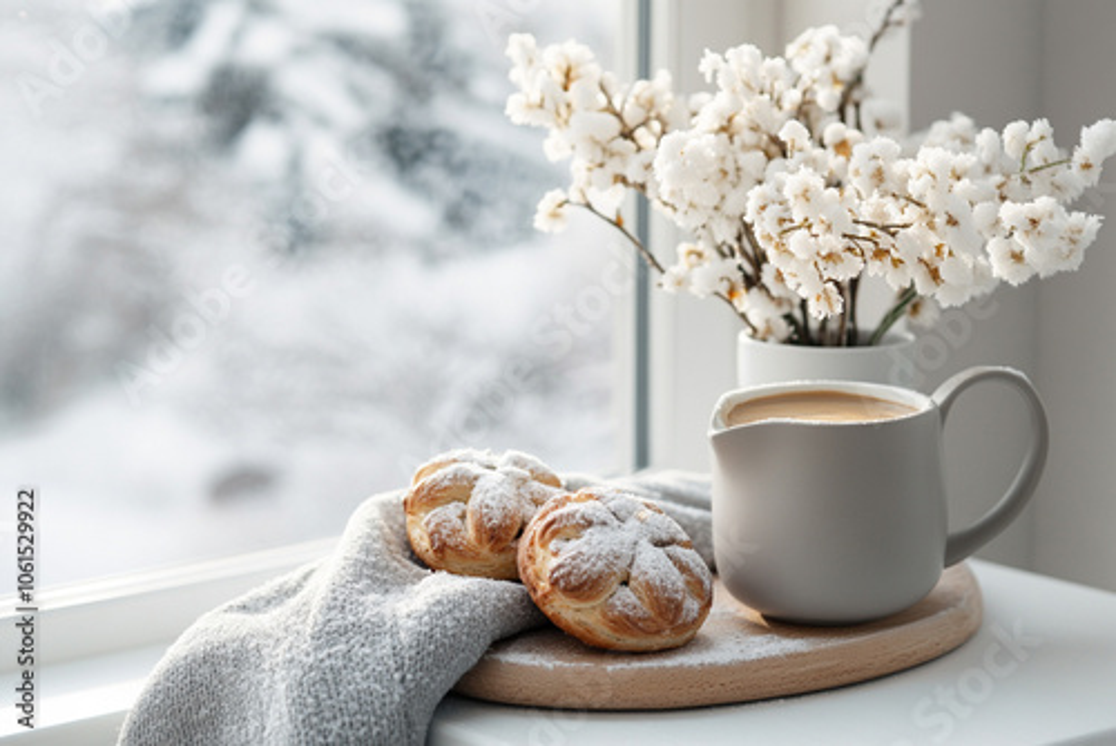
The real-world width of the braided pastry @ (614, 570) is close to 8.5 centimeters.
The maximum extent of the round wooden board @ (728, 655) is roughly 22.8 centimeters.
In this image, the depth of the round wooden board @ (728, 655) is roughly 99.2 centimeters.
